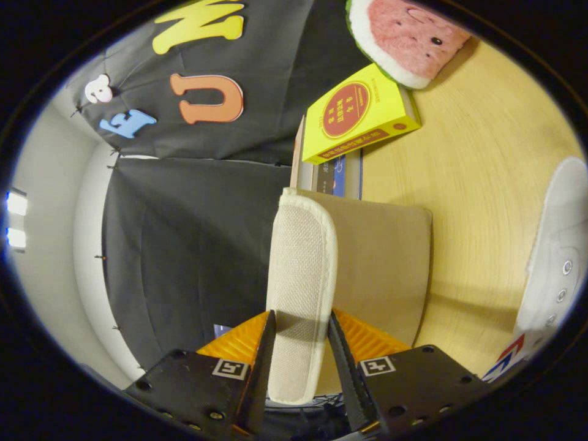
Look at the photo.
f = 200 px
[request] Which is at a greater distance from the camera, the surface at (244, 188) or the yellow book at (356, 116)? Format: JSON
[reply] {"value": "surface at (244, 188)"}
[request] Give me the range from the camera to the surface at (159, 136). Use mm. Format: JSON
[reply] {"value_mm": 764}
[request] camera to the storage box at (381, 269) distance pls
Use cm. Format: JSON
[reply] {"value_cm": 16.1}
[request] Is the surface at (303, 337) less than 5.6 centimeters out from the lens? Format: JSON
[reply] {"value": false}
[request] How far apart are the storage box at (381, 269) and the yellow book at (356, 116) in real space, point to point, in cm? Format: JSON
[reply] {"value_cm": 28.0}
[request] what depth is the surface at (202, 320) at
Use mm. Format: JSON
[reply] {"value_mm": 897}
